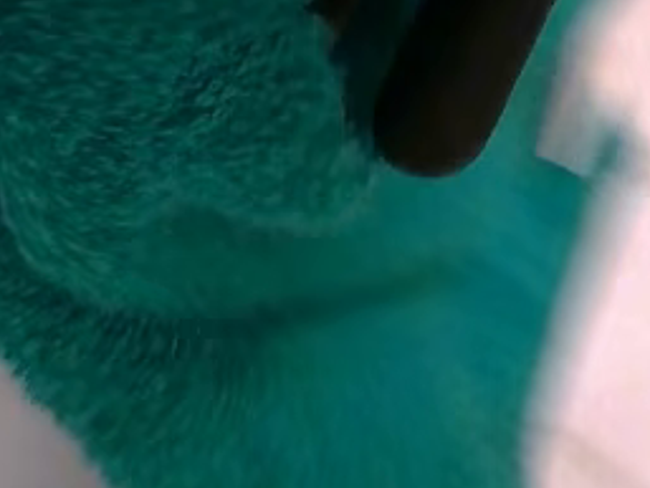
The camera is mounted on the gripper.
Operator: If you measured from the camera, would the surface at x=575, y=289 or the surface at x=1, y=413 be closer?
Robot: The surface at x=1, y=413
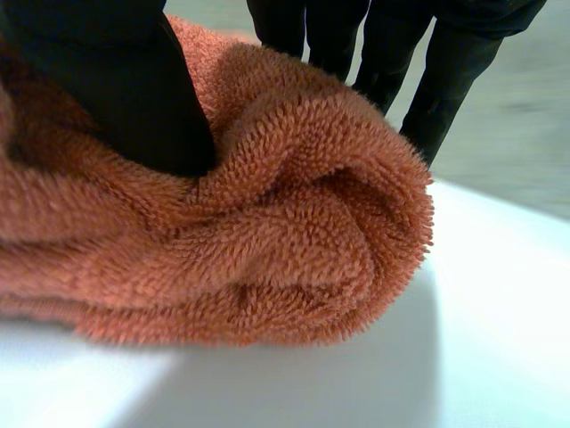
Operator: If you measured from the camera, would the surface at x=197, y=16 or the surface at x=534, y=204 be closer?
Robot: The surface at x=534, y=204
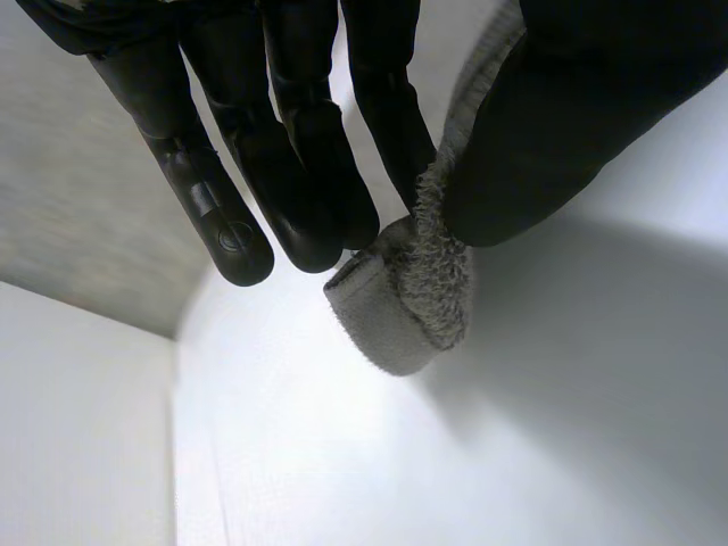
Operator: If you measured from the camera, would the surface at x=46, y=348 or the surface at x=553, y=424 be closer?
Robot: The surface at x=553, y=424
